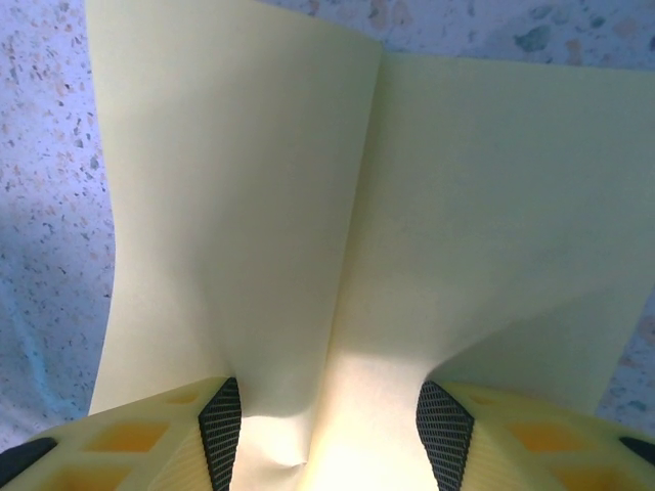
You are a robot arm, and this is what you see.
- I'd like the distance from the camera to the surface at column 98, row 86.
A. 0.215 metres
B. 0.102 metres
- B
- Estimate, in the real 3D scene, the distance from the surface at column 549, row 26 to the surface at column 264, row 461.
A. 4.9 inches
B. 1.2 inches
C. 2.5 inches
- A
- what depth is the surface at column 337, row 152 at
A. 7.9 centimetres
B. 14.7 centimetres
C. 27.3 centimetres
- A
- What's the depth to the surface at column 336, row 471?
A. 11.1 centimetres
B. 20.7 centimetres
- A
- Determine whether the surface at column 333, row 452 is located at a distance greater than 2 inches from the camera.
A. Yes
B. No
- A
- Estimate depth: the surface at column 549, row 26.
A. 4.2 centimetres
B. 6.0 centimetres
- B
